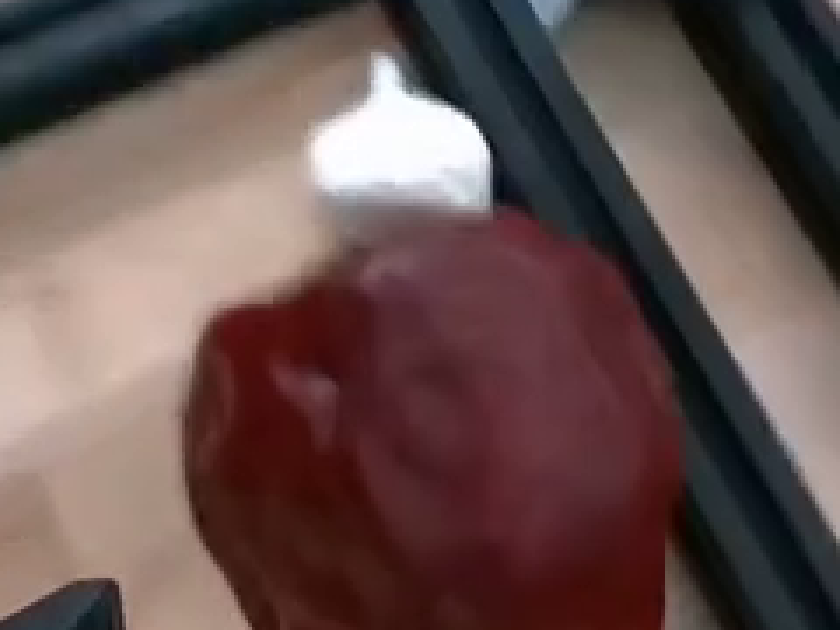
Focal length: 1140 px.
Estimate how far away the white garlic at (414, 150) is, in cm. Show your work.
True span ~ 2.5 cm
Opposite edges: (366, 213), (450, 105)
Span in the image = sqrt((450 - 366)**2 + (213 - 105)**2) = 137 px
Distance from the camera = focal length * true span / span in the image = 1140 * 2.5 / 137 = 20.8 cm
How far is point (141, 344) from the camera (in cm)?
21.3
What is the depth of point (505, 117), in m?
0.21
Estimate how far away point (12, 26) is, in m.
0.21
